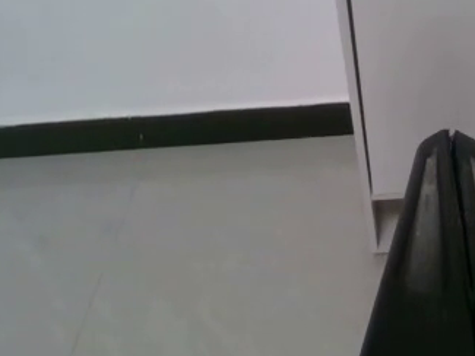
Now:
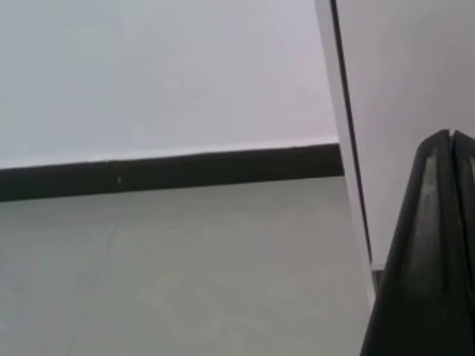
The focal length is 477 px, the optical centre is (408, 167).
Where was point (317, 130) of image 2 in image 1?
[327, 89]
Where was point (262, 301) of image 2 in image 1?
[273, 241]
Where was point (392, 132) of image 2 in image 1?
[393, 58]
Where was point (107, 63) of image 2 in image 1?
[136, 23]
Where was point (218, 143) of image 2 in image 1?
[233, 101]
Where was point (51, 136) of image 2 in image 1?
[82, 93]
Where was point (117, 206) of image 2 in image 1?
[139, 161]
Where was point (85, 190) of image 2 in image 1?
[110, 146]
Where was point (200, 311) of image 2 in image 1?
[218, 250]
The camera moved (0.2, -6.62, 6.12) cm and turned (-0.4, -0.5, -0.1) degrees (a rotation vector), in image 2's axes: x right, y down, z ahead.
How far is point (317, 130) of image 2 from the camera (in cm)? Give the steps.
Same point in image 1: (327, 89)
Lens distortion: small
With the camera's turn undone = (327, 89) rotated by (0.4, 0.5, 0.1) degrees = (331, 86)
Parallax in y = 86 − 130 = -44 px
Pixels from centre = 86 − 167 = -81 px
Depth = (focal length × move down − pixels from centre × move ahead) ÷ parallax = (477 × (-6.62) − (-81) × 6.12) ÷ (-44) = (-3157.74 − (-495.72)) ÷ (-44) = -2662.02 ÷ (-44) = 60.5 cm
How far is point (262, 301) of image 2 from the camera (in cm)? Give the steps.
Same point in image 1: (273, 241)
Lens distortion: small
With the camera's turn undone = (273, 241) rotated by (0.4, 0.5, 0.1) degrees = (277, 237)
Parallax in y = 237 − 301 = -64 px
Pixels from centre = 237 − 167 = 70 px
Depth = (focal length × move down − pixels from centre × move ahead) ÷ parallax = (477 × (-6.62) − 70 × 6.12) ÷ (-64) = (-3157.74 − 428.4) ÷ (-64) = -3586.14 ÷ (-64) = 56.0 cm
